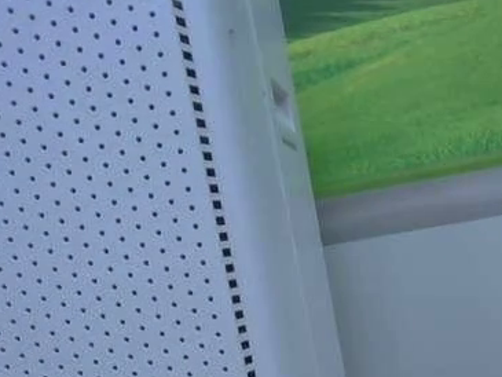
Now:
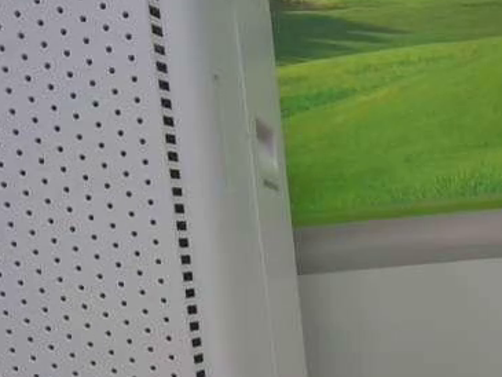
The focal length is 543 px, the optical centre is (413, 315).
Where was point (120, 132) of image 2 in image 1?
[148, 88]
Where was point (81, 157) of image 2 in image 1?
[114, 115]
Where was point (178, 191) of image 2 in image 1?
[206, 141]
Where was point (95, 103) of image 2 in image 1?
[123, 62]
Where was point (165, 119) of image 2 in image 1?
[189, 71]
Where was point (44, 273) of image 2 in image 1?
[88, 228]
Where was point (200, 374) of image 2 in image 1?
[239, 315]
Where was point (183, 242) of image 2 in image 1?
[215, 190]
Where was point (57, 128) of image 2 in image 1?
[89, 89]
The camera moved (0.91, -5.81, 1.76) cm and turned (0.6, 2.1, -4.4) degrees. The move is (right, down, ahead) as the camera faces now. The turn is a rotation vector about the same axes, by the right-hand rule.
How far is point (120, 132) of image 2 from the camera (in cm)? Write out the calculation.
Same point in image 1: (148, 88)
Lens distortion: small
With the camera's turn undone = (148, 88) rotated by (-0.6, -2.1, 4.4) degrees = (143, 70)
Shift in y = 70 − 132 = -62 px
Pixels from centre = 70 − 315 = -245 px
Depth = (focal length × move down − pixels from centre × move ahead) / shift = (543 × (-5.81) − (-245) × 1.76) / (-62) = (-3154.83 − (-431.2)) / (-62) = -2723.63 / (-62) = 43.9 cm
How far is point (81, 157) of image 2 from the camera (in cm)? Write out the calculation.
Same point in image 1: (114, 115)
Lens distortion: small
With the camera's turn undone = (114, 115) rotated by (-0.6, -2.1, 4.4) degrees = (105, 94)
Shift in y = 94 − 157 = -63 px
Pixels from centre = 94 − 315 = -221 px
Depth = (focal length × move down − pixels from centre × move ahead) / shift = (543 × (-5.81) − (-221) × 1.76) / (-63) = (-3154.83 − (-388.96)) / (-63) = -2765.87 / (-63) = 43.9 cm
